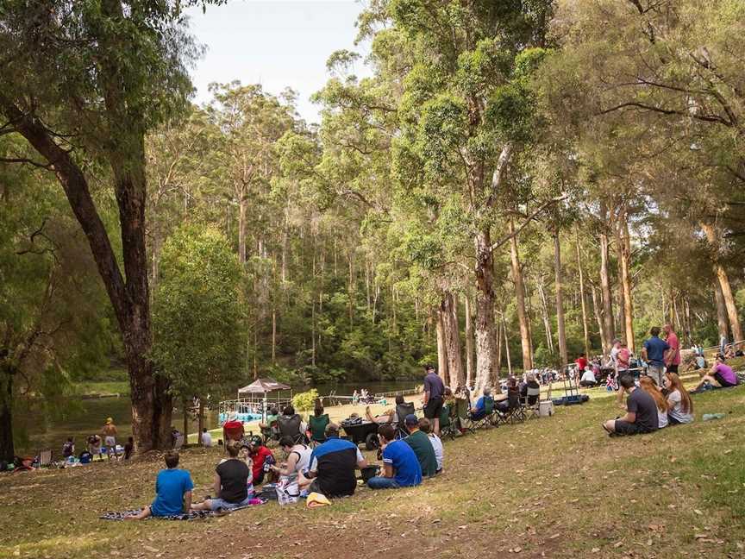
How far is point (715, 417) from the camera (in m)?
8.977
